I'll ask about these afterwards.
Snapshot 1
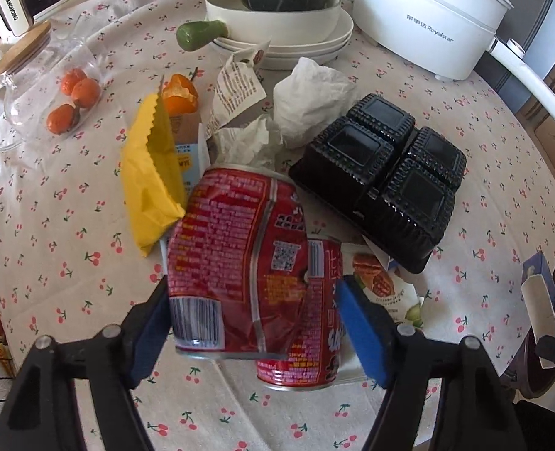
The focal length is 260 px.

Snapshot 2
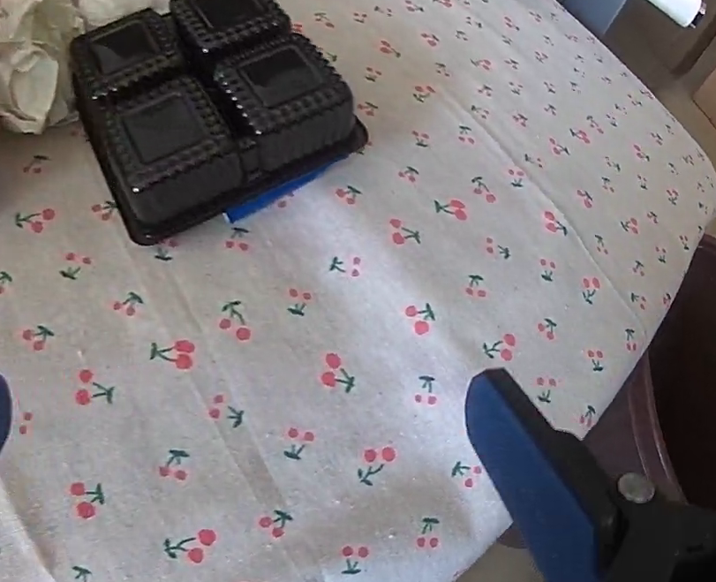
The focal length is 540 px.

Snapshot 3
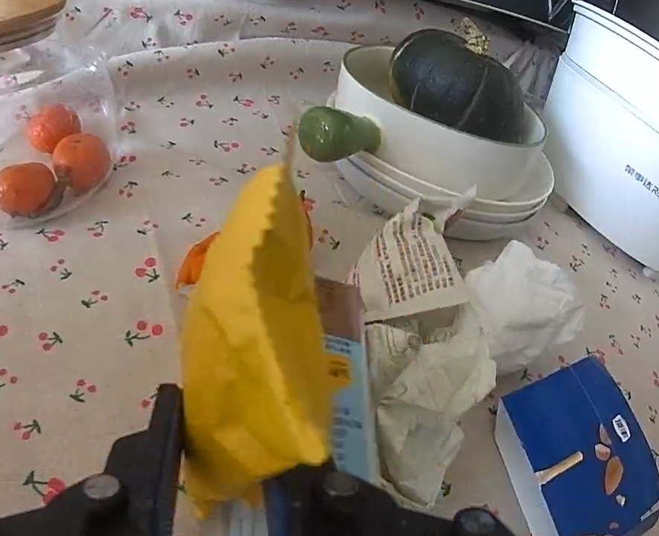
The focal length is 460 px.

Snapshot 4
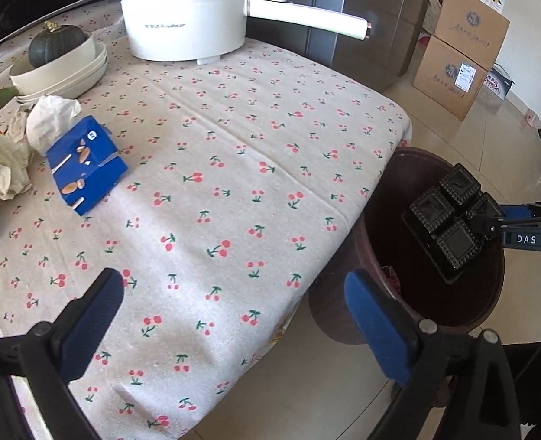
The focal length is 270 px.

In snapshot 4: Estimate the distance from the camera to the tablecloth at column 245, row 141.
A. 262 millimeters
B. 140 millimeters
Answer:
A
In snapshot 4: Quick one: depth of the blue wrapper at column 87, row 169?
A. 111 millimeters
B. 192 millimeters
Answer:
B
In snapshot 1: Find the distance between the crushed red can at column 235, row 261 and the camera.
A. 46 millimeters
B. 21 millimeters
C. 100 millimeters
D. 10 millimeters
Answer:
C
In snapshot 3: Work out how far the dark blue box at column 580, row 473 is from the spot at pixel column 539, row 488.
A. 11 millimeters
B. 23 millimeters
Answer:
B
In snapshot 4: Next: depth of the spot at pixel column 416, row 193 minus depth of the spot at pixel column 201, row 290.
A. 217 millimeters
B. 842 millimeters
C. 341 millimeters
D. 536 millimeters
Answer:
A
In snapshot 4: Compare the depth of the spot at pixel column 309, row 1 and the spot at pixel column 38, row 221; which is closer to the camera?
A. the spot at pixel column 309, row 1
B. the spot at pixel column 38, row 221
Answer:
B
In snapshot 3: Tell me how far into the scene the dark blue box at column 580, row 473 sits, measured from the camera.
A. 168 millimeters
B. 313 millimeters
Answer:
A
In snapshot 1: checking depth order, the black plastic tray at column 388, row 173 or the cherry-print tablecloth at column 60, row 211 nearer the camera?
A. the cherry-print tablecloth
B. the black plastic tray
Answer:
B
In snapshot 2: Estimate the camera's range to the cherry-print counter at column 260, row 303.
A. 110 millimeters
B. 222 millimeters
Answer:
B
